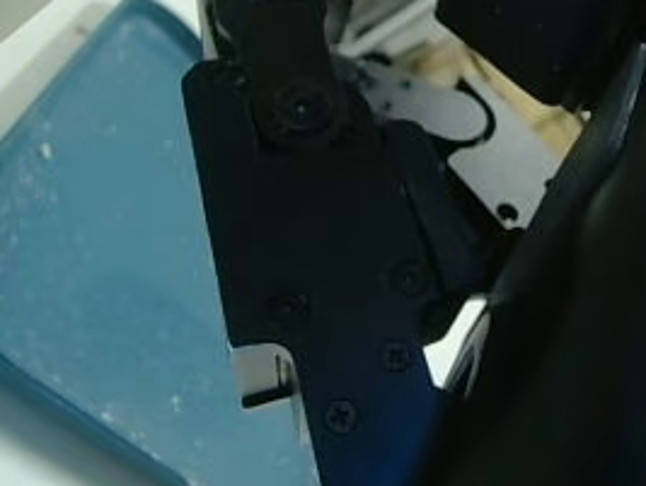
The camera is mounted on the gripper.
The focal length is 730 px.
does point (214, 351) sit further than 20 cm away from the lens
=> yes
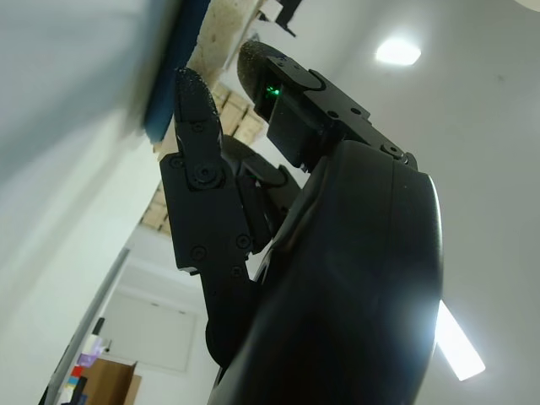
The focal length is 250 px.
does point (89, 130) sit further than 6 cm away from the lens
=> yes
